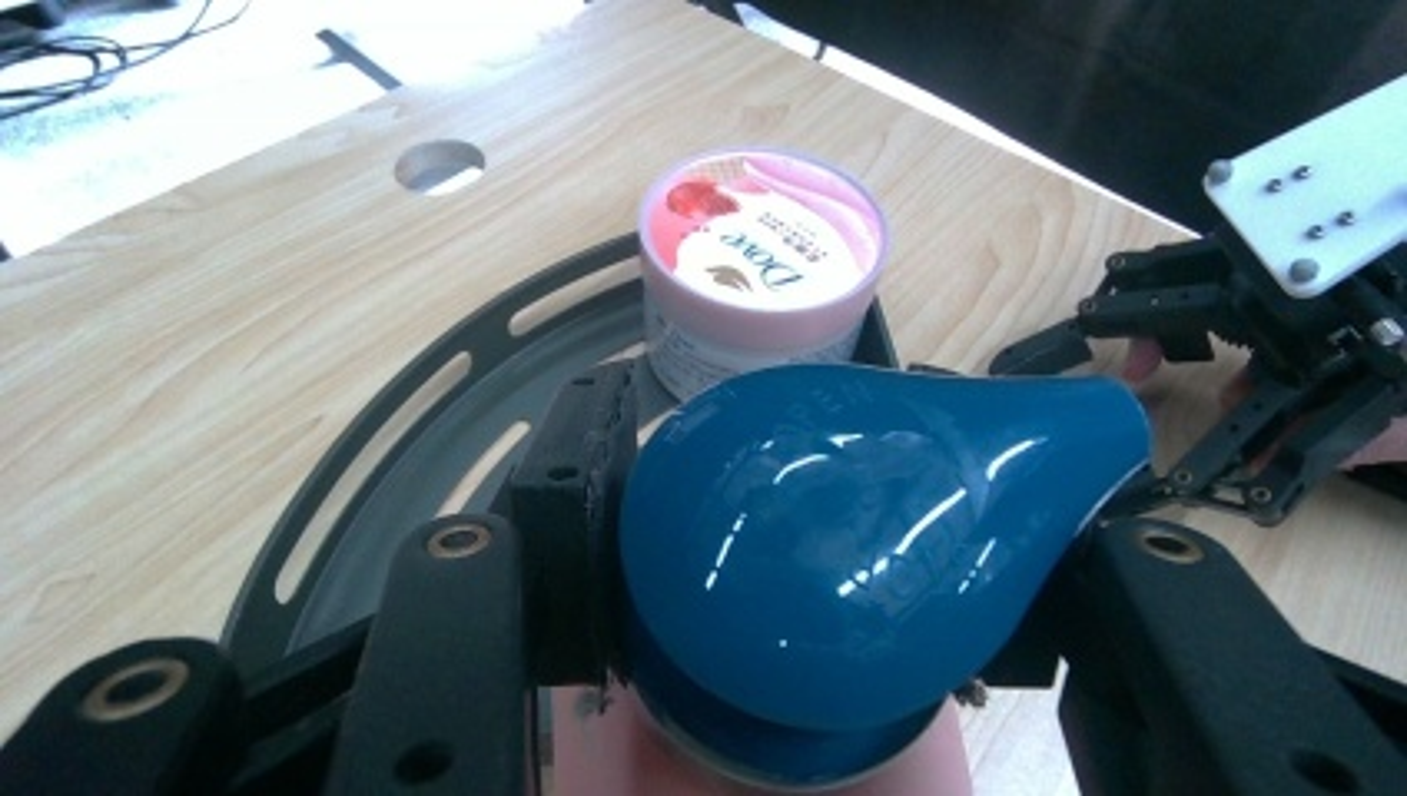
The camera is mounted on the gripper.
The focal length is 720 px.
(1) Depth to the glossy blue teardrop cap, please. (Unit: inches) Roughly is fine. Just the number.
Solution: 3
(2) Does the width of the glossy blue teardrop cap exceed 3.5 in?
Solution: No.
